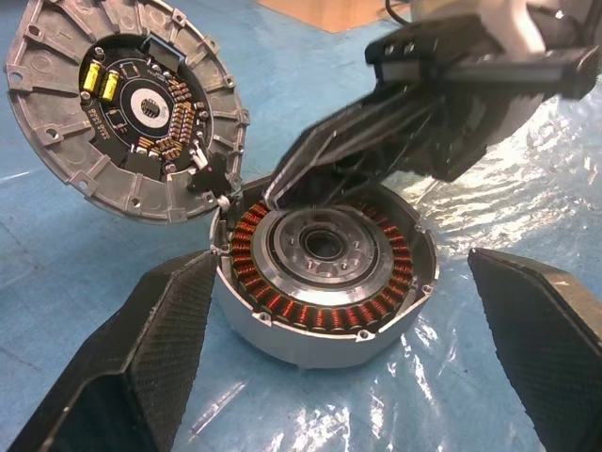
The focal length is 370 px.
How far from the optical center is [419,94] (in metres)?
0.13

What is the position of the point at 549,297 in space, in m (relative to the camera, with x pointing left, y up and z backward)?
(-0.048, -0.013, -0.071)

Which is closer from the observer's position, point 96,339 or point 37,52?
point 96,339

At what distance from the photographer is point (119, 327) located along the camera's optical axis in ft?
0.21

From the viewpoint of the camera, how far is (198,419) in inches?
4.86

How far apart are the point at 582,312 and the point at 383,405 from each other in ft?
0.29

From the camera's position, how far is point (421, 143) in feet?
0.45

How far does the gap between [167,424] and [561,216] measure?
0.25 meters

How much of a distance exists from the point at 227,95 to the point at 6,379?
5.41 inches

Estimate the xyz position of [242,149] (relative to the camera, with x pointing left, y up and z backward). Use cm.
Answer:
(2.8, 3.6, -16.8)

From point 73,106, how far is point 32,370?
0.09 meters

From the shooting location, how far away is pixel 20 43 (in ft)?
0.35

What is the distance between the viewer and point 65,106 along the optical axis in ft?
0.37

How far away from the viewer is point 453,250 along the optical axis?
0.20 meters

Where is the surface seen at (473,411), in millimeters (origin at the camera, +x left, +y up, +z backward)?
(-64, -69, -138)

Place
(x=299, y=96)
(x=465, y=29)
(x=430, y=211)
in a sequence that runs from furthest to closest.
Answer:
(x=299, y=96) → (x=430, y=211) → (x=465, y=29)

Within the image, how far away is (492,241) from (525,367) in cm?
14.5

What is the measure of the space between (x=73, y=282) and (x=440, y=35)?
0.555 feet

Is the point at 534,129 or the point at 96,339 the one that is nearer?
the point at 96,339

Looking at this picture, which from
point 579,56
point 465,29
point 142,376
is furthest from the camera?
point 465,29

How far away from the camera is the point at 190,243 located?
177 mm

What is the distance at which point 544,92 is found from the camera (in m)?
0.11

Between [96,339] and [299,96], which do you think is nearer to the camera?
[96,339]
